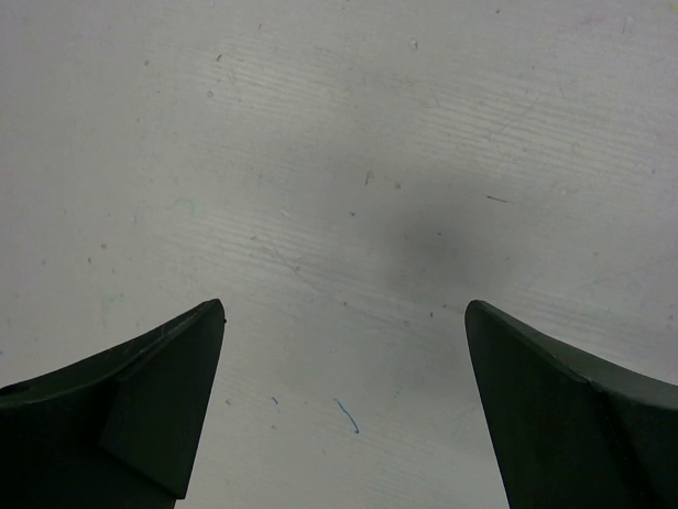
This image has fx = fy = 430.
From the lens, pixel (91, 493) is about 75 millimeters away.
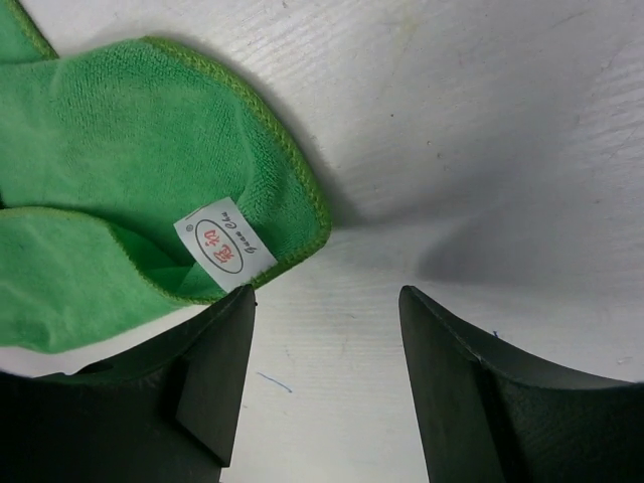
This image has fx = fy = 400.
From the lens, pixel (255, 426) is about 275 millimeters away.
